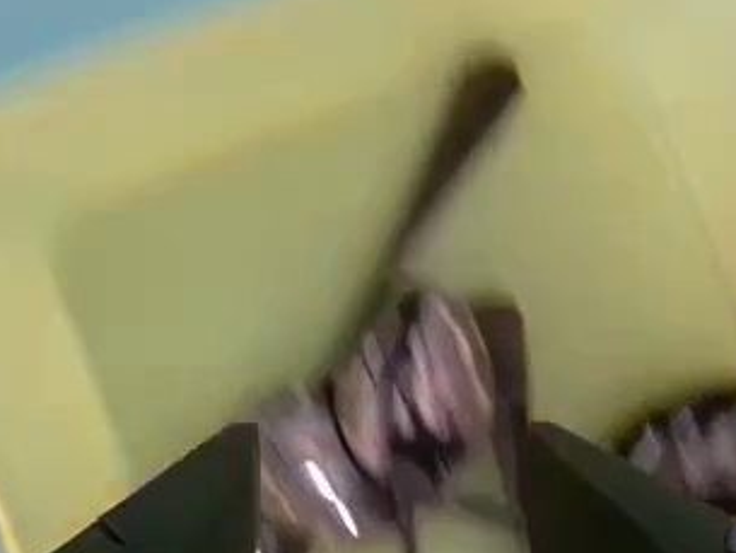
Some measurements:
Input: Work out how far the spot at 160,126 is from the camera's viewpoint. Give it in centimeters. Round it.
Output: 20
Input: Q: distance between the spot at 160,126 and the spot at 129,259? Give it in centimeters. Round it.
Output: 4
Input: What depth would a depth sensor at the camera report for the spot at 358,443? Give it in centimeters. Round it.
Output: 19
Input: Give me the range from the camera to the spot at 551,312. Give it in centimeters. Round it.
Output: 21
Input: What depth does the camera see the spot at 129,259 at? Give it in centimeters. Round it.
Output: 21
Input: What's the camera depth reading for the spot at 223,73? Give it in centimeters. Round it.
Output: 19
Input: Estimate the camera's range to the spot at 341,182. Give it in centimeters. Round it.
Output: 21
